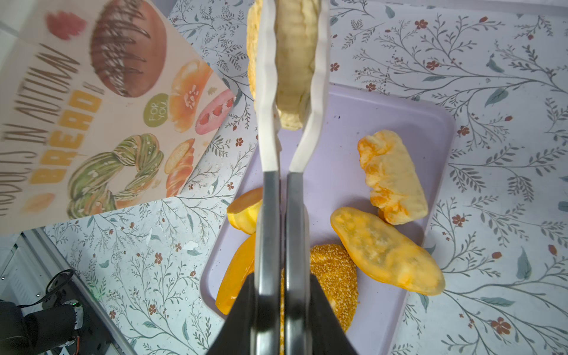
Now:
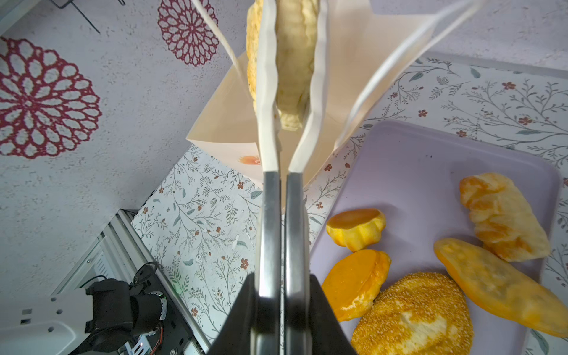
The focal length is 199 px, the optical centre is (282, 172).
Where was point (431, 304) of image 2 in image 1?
hidden
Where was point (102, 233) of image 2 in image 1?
[15, 245]
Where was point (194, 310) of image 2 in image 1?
[113, 312]
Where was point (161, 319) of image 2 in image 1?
[76, 328]
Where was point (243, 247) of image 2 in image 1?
[157, 241]
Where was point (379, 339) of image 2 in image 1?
hidden
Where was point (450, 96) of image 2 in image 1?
[363, 44]
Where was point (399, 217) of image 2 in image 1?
[305, 188]
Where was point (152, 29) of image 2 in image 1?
out of view
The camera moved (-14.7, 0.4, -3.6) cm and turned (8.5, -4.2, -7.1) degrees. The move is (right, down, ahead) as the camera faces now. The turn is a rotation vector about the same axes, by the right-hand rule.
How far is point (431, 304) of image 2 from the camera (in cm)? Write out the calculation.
Same point in image 1: hidden, so can't triangulate
Estimated depth ≈ 24.3 cm
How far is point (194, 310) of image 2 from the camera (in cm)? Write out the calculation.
Same point in image 1: (113, 312)
Lens distortion: small, but non-square pixels can throw off triangulation
Estimated depth ≈ 39.0 cm
